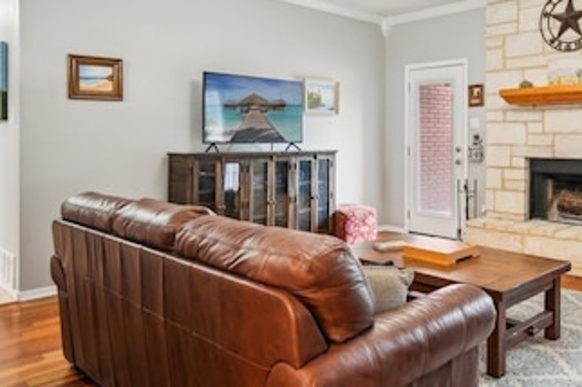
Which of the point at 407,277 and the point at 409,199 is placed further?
the point at 409,199

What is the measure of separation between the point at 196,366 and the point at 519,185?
4277 mm

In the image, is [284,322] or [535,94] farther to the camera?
[535,94]

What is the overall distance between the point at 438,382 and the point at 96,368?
1719 mm

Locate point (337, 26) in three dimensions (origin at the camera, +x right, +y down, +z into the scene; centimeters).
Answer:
(56, -200, 630)

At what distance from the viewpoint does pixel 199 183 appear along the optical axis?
4939 millimetres

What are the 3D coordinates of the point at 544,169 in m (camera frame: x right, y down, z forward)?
(2.58, -0.24, 5.13)

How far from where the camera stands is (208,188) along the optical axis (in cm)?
499

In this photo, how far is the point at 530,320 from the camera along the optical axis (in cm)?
306

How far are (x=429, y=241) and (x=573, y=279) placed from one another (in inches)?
68.3

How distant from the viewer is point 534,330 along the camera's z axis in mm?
3119

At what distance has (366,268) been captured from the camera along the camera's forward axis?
6.71ft

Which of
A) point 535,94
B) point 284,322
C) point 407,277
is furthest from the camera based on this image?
point 535,94

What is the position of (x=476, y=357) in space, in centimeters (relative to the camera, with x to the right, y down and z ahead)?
(76, 66, 217)

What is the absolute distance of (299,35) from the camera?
5.97 meters

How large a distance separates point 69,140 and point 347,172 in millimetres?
3081

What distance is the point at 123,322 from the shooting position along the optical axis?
2538mm

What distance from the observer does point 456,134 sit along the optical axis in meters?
6.10

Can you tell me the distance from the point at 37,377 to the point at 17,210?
1.71m

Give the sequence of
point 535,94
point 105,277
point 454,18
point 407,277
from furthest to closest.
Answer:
point 454,18 → point 535,94 → point 105,277 → point 407,277

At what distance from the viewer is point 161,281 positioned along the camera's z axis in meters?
2.17

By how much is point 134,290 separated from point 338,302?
105 centimetres

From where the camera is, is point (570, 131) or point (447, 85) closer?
point (570, 131)
